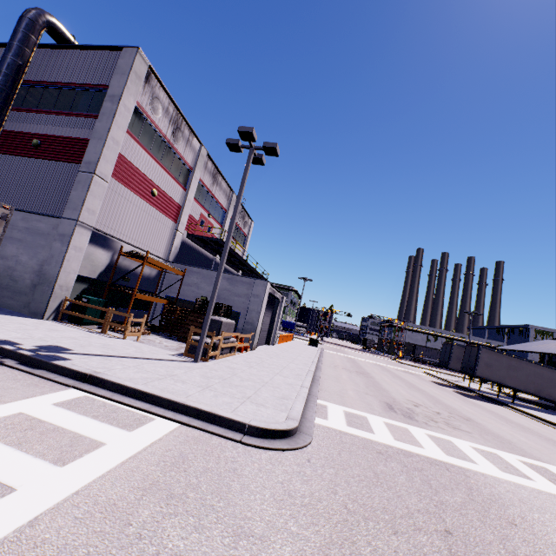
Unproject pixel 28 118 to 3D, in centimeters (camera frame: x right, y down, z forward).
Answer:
(-1408, -899, 1567)

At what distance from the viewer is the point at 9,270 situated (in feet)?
45.5

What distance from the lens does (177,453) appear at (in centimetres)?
484

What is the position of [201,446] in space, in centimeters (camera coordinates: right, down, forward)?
(-144, 320, 527)

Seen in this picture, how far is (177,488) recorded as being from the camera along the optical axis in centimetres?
396

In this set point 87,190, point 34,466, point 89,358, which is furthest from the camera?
point 87,190

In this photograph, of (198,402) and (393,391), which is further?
(393,391)

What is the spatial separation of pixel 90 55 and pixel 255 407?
20.7 m

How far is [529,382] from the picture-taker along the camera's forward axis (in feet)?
78.8

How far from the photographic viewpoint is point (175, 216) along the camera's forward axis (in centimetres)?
2148

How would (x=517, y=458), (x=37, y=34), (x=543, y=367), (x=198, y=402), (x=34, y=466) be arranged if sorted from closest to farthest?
(x=34, y=466) < (x=198, y=402) < (x=517, y=458) < (x=37, y=34) < (x=543, y=367)

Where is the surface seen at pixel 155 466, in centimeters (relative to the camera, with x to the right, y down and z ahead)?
(-193, 295, 436)

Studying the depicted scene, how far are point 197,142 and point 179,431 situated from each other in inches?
877

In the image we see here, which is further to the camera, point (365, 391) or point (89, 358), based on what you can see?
point (365, 391)

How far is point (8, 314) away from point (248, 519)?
47.8 feet

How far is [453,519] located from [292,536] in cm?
322

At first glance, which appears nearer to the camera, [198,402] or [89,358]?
[198,402]

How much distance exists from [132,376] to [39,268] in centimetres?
1024

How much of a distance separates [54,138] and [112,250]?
6.55 metres

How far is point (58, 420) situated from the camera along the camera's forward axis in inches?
198

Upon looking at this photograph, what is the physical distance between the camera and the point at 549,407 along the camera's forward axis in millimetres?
35219

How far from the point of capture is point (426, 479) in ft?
19.9

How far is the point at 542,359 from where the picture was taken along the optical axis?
37375 millimetres
